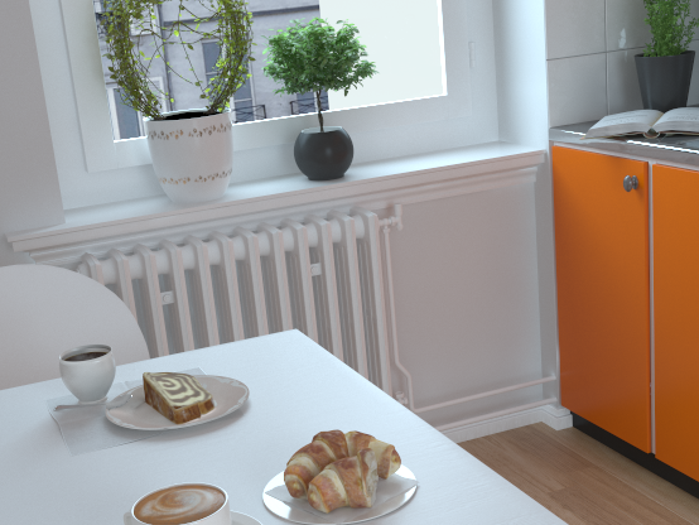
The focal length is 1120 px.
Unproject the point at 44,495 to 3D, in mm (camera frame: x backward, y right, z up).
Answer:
(-1252, -346, -264)

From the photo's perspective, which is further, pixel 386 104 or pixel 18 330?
pixel 386 104

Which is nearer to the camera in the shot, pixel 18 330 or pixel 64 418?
pixel 64 418

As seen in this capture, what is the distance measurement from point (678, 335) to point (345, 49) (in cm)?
107

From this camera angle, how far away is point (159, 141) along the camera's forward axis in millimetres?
2690

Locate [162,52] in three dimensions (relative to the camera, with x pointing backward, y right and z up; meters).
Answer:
(-2.83, -0.47, 0.53)

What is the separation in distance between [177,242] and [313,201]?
0.36 m

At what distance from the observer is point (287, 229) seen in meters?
2.79

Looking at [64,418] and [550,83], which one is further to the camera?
[550,83]

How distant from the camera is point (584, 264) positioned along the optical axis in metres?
2.96

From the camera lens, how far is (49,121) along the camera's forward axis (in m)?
2.77

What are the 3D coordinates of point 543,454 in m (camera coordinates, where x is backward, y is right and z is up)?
(-3.05, 0.53, -0.53)

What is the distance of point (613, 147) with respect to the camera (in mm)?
2756

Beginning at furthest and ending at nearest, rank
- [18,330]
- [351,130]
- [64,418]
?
1. [351,130]
2. [18,330]
3. [64,418]

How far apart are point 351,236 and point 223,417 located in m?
1.39

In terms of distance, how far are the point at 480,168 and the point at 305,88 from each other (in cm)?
52

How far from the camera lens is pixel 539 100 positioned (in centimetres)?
303

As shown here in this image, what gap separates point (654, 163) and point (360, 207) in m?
0.73

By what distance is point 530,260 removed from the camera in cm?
317

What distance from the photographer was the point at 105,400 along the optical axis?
153 centimetres

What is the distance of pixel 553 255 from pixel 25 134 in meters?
1.44

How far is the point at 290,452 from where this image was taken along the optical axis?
4.30 feet

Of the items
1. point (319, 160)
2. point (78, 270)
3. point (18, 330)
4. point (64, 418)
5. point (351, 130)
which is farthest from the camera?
point (351, 130)
